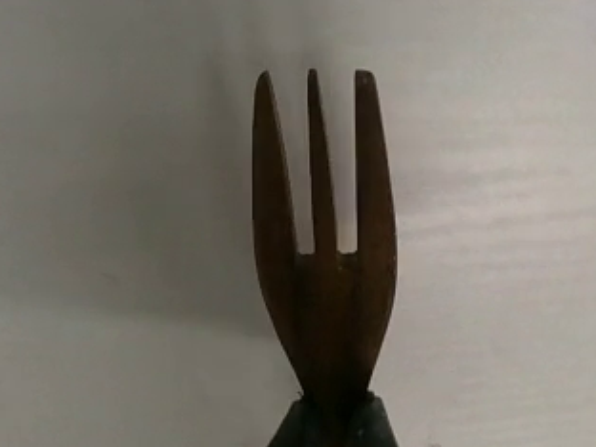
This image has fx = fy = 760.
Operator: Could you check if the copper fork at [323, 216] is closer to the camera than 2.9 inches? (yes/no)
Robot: no
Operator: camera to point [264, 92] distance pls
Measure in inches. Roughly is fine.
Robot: roughly 5 inches
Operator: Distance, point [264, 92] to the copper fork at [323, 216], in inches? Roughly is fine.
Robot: roughly 1 inch
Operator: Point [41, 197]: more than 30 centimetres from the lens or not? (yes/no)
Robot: no
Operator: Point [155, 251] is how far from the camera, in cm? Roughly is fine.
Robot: roughly 15 centimetres
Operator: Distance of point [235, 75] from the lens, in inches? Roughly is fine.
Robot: roughly 5 inches
